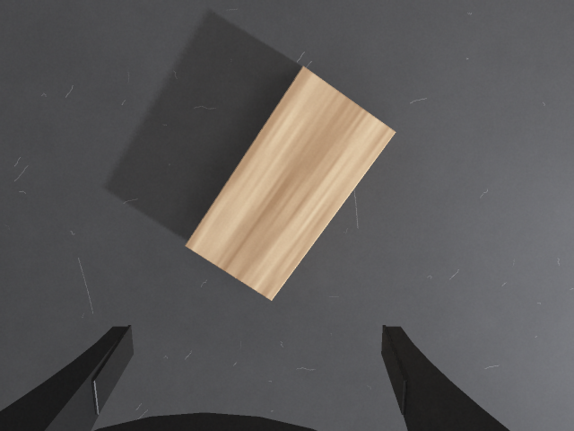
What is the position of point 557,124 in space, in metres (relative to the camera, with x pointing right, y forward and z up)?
(0.139, 0.257, 0.047)

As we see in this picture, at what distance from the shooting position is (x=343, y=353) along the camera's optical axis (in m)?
0.30

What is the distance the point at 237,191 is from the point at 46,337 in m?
0.16

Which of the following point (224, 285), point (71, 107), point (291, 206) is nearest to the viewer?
point (291, 206)

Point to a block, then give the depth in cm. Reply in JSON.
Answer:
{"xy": [289, 184], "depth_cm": 23.9}

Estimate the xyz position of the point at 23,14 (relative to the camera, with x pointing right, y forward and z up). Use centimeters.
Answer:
(-13.2, 25.1, 10.1)

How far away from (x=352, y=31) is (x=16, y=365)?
27.6 centimetres

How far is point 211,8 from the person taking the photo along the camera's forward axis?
0.812 feet

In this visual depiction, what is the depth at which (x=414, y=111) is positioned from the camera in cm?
25.8

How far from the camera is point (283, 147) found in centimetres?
23.4

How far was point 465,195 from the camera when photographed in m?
0.27

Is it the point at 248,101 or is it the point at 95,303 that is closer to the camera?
the point at 248,101

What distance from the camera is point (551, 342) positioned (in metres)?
0.29

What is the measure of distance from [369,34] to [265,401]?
220mm

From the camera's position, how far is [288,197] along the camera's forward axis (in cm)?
24.1

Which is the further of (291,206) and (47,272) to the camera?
(47,272)

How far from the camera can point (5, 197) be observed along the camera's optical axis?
0.28 meters
